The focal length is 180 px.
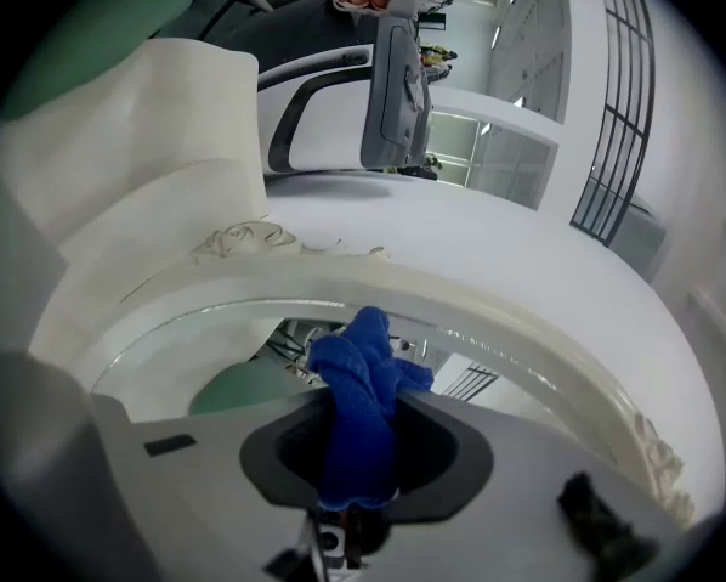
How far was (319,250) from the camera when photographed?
0.23 meters

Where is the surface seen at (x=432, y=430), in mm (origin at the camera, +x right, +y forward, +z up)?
(30, 64, -60)

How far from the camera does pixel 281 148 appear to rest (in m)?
0.52

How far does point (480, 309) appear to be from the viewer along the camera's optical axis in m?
0.15

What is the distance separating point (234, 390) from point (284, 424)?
0.57 metres

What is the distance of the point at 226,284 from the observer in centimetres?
17.4

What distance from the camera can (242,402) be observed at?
424mm

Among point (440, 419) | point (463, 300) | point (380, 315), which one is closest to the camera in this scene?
point (440, 419)

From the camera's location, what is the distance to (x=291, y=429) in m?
0.06

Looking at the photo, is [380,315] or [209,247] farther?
[209,247]

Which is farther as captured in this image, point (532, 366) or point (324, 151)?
point (324, 151)

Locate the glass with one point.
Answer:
(208, 351)

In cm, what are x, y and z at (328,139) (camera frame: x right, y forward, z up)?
(-10.8, 47.2, 46.6)

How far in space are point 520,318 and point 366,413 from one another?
0.17 meters

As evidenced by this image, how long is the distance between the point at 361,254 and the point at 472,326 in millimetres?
145

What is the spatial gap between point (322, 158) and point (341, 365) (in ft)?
2.20

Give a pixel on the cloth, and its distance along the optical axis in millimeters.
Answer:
(359,394), 83 millimeters

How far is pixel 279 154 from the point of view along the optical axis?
1.752 feet

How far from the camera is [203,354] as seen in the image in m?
0.39
